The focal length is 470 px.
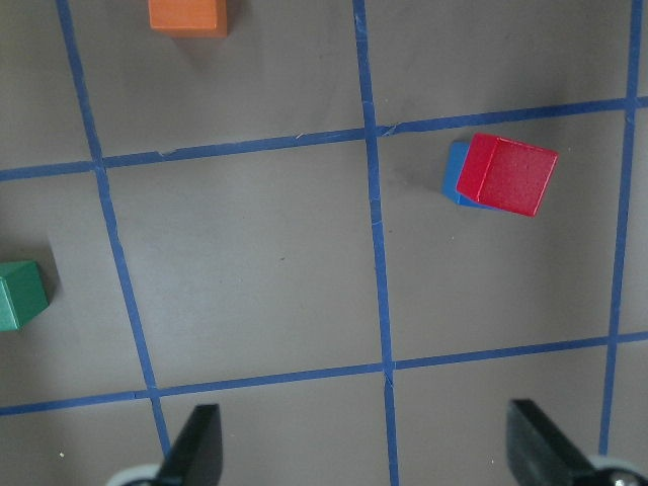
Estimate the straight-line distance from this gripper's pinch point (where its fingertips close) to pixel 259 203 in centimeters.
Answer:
30.1

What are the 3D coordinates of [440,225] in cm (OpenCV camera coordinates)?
(10.9, -1.7, 44.9)

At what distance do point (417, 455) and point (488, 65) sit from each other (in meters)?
0.408

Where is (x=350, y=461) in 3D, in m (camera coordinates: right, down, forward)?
(0.027, 0.242, 0.521)

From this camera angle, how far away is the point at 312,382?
0.492 meters

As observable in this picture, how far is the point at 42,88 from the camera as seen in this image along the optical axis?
40.1 centimetres

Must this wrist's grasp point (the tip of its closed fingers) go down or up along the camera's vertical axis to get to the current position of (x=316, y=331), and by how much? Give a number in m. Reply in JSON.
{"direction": "down", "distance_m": 0.032}

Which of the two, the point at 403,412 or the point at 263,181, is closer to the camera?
the point at 263,181

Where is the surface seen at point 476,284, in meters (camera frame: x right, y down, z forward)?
(0.149, 0.041, 0.467)

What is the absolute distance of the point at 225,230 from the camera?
0.443m

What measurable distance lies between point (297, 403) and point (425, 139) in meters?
0.299

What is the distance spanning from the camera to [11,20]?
0.385 meters

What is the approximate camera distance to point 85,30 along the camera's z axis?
390 millimetres

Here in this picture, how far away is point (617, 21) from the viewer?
1.321 ft

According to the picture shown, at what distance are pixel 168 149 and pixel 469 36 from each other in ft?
0.916

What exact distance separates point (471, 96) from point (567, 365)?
0.981ft

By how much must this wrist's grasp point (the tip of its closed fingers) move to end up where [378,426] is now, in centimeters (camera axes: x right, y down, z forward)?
(4.5, 14.1, 35.0)

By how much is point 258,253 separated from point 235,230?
0.102 ft

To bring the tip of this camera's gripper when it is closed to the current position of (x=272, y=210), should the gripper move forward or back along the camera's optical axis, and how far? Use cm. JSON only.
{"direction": "forward", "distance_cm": 27.8}

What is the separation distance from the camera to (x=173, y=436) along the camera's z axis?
505 mm

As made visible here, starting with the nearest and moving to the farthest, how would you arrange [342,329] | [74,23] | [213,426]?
[213,426], [74,23], [342,329]

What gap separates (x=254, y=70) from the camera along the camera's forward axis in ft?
1.325

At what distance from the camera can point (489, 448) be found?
52.3 cm

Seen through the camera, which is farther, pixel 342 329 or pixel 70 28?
pixel 342 329

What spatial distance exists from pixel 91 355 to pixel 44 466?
5.98 inches

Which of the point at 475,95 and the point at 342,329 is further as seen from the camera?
the point at 342,329

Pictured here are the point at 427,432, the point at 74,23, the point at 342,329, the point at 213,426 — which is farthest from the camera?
the point at 427,432
